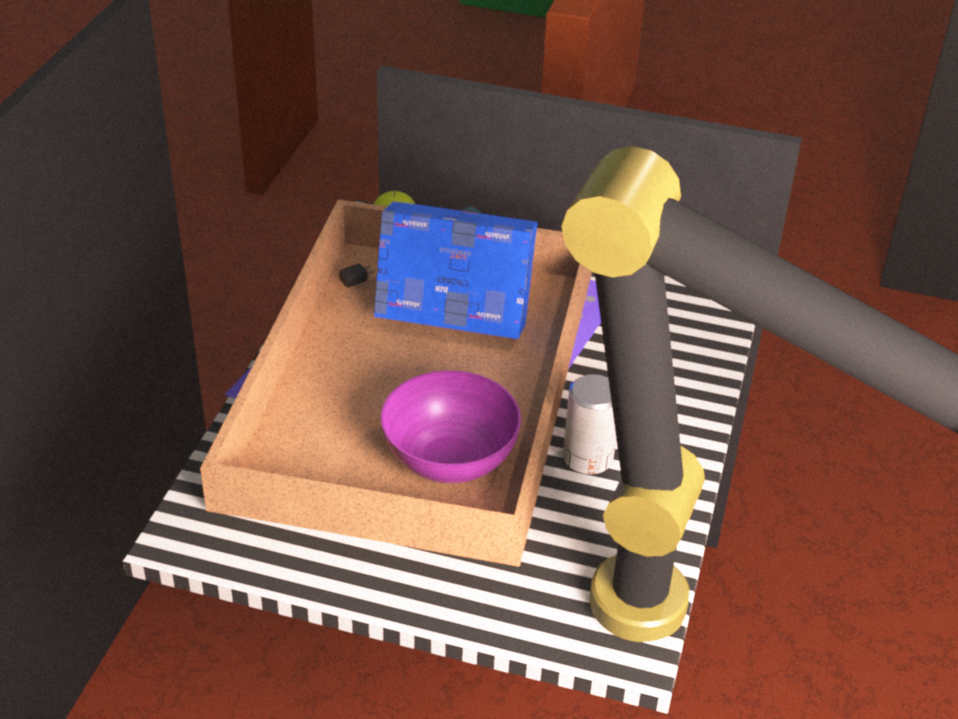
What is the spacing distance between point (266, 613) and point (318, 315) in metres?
0.785

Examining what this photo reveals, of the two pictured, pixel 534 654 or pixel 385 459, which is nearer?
pixel 534 654

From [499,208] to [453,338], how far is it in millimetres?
443

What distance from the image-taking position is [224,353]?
3172 mm

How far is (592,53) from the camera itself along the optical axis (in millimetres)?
3293

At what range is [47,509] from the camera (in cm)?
220.3

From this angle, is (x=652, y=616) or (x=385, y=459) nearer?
(x=652, y=616)

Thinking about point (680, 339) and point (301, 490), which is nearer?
point (301, 490)

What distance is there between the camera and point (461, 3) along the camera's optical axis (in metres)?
4.505

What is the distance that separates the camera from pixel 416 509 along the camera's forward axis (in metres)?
1.682

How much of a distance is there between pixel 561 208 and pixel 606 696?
3.277 ft

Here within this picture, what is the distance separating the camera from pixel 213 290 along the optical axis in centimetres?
334.6

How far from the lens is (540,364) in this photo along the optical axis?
1992 mm

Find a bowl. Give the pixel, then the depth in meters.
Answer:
(450, 425), 1.877 meters

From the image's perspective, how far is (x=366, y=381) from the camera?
195.4cm

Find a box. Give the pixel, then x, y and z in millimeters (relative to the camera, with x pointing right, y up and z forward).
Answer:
(454, 269), at (-34, 127, 1981)

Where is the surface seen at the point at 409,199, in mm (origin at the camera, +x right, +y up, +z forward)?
(-109, 250, 2196)

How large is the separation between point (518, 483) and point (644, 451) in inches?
14.56

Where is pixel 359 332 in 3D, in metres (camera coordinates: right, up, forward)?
(-0.173, 0.039, 2.034)
